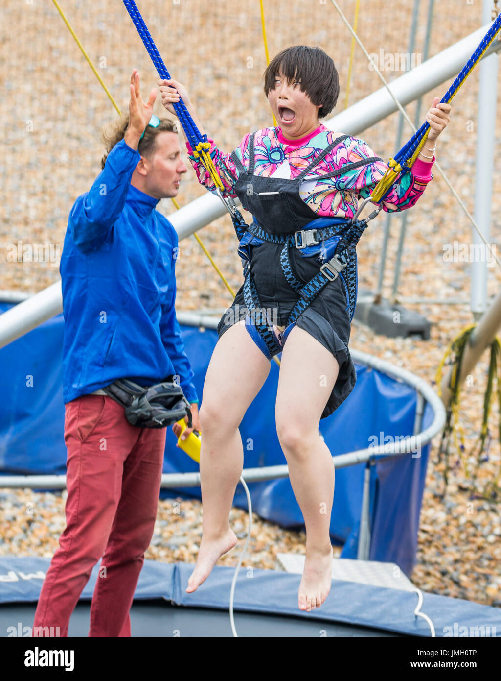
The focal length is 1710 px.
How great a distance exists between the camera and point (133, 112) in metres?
4.25

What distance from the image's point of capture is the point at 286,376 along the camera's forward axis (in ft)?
13.0

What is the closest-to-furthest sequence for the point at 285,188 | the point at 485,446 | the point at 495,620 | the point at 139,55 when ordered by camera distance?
the point at 285,188 → the point at 495,620 → the point at 485,446 → the point at 139,55

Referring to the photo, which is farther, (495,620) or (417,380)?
(417,380)

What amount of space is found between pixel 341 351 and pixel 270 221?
0.35 m

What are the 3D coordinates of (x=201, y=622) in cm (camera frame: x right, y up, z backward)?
(-19, -111, -676)

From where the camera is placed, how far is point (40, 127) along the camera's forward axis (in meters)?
18.8

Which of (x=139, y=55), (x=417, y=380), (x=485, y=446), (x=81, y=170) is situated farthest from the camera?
(x=139, y=55)

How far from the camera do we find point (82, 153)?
18.1 meters

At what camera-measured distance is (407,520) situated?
8172 mm

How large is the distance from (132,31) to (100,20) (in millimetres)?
462

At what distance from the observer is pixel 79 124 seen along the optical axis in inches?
751

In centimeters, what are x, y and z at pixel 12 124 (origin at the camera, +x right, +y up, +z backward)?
(-263, 238, -1891)

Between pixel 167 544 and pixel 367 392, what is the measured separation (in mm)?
1353

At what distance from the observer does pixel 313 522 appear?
4.14m

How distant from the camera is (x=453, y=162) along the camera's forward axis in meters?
18.4

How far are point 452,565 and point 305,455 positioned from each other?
518cm

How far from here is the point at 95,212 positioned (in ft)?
14.8

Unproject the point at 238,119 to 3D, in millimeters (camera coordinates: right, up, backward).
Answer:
(-142, 2519, -19547)

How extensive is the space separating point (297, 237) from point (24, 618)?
301cm

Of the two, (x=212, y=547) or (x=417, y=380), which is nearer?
(x=212, y=547)

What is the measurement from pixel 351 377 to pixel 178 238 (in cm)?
139

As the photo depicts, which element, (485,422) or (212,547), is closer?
(212,547)
